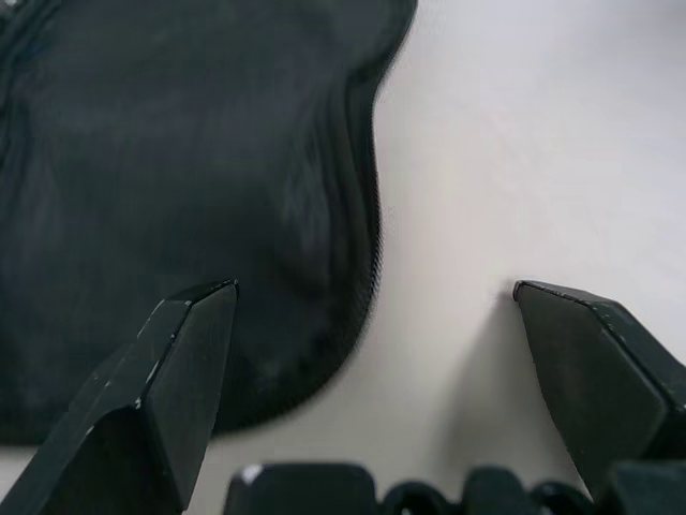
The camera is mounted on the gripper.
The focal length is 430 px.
What's the camera depth reading for the spot at [272, 420]? Tell me briefly. The spot at [272, 420] sits about 9.6 cm away.
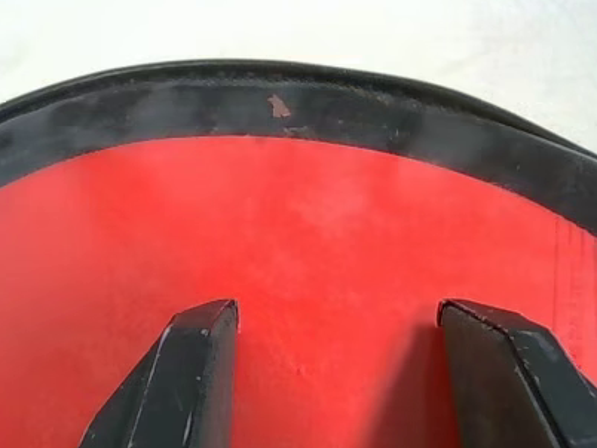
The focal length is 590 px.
What's the camera depth reading for the spot at [315, 423]? Tell me briefly. The spot at [315, 423] sits about 9.7 cm away.
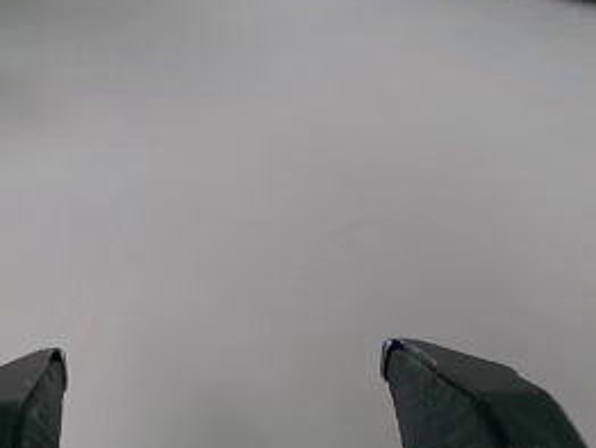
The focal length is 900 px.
What's the camera depth reading for the spot at [469, 369]? Tell me briefly. The spot at [469, 369] sits about 8.9 cm away.
